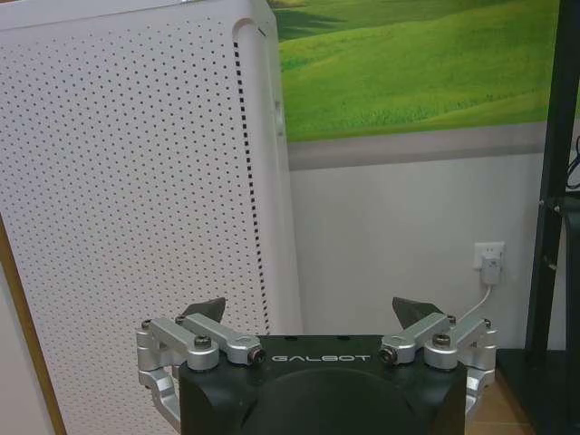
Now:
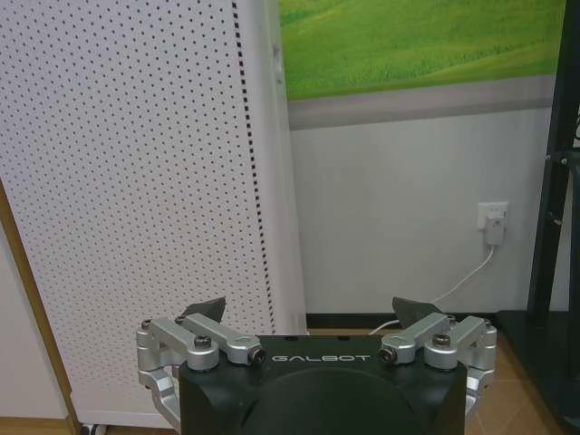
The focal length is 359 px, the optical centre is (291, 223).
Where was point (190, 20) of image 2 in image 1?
[196, 85]
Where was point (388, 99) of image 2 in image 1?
[385, 142]
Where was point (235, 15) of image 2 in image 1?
[238, 81]
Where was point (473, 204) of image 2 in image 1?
[469, 244]
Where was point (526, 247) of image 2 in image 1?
[523, 287]
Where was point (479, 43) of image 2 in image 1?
[473, 92]
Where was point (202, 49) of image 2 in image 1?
[206, 112]
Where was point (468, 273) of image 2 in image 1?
[466, 311]
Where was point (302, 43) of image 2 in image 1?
[301, 89]
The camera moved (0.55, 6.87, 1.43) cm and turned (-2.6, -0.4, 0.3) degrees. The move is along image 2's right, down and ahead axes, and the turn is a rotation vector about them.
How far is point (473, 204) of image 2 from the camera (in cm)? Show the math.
In image 1: (469, 244)
Lens distortion: small
Corrected for the turn = (469, 244) rotated by (2.6, 0.4, -0.3) degrees = (472, 227)
Parallax in y = 227 − 204 = 23 px
Pixels from centre = 227 − 223 = 4 px
Depth = (focal length × move down − pixels from centre × move ahead) / parallax = (359 × 6.87 − 4 × 1.43) / 23 = (2466.33 − 5.72) / 23 = 2460.61 / 23 = 107.0 cm
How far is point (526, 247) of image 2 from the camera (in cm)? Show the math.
In image 1: (523, 287)
Lens distortion: small
Corrected for the turn = (523, 287) rotated by (2.6, 0.4, -0.3) degrees = (525, 269)
Parallax in y = 269 − 247 = 22 px
Pixels from centre = 269 − 223 = 46 px
Depth = (focal length × move down − pixels from centre × move ahead) / parallax = (359 × 6.87 − 46 × 1.43) / 22 = (2466.33 − 65.78) / 22 = 2400.55 / 22 = 109.1 cm
